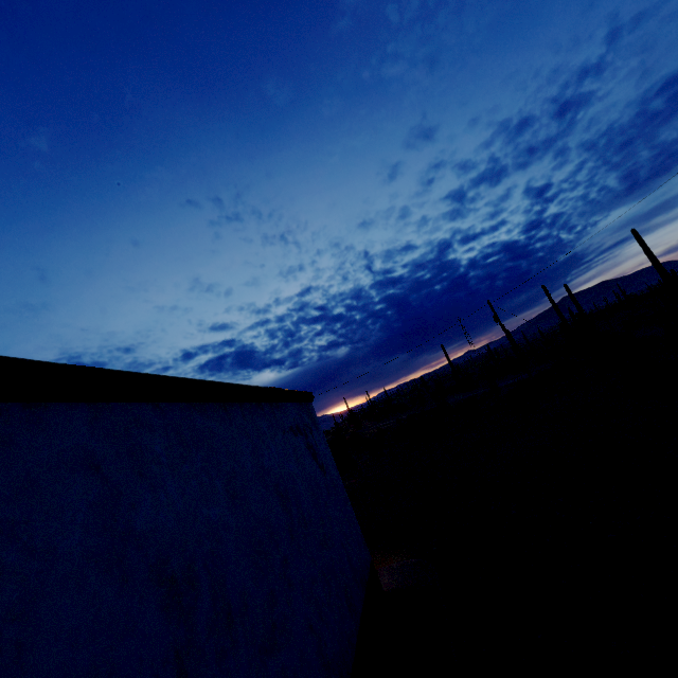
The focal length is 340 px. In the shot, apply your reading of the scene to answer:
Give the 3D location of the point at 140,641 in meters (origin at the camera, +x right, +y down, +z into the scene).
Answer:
(-1.28, 1.95, 2.19)

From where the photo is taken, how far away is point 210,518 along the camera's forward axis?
3.32 metres

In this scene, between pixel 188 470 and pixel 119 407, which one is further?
pixel 188 470

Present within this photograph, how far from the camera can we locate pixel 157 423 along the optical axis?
3.18 metres

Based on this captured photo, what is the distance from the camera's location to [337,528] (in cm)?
677

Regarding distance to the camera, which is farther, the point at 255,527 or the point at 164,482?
the point at 255,527

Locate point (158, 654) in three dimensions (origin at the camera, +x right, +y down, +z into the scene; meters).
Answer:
(-1.21, 2.10, 2.26)

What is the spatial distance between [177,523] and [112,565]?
685mm

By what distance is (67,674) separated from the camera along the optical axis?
176 centimetres

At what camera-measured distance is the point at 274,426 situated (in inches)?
233

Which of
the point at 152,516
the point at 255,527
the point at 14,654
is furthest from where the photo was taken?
the point at 255,527

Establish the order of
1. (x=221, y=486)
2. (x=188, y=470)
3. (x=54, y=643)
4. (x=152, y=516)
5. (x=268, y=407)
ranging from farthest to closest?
(x=268, y=407) → (x=221, y=486) → (x=188, y=470) → (x=152, y=516) → (x=54, y=643)

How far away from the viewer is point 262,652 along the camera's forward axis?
321cm

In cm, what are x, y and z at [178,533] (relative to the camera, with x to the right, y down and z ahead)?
(-136, 164, 286)

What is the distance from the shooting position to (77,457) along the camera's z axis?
231cm

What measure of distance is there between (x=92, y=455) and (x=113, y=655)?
1.20 meters

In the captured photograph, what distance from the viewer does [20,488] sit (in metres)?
1.92

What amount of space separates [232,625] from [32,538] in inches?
77.7

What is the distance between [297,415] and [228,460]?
3.36 m

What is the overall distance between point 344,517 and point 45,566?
21.4 feet

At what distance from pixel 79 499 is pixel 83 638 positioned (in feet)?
2.45

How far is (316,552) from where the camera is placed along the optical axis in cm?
532

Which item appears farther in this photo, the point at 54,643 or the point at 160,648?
the point at 160,648
